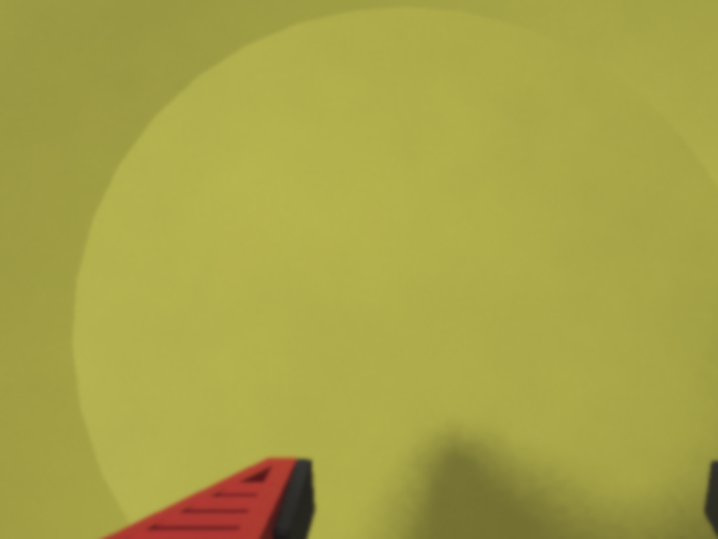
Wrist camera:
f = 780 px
Query: Quick check: how far is pixel [545, 517] from the plate located at [374, 243]? (in inches) Leave out the unit.
Result: 2.8
Query: Depth reading at the plate located at [374, 243]? (in inches) Leave out the unit.
Result: 6.9
Query: What's the spatial distance between pixel [428, 301] and pixel [489, 301]? (in inches) Leave out the unit.
Result: 0.5
Query: Report the point-to-point distance between pixel [608, 324] and pixel [565, 142]. (in inches) Leave out the unit.
Result: 1.8
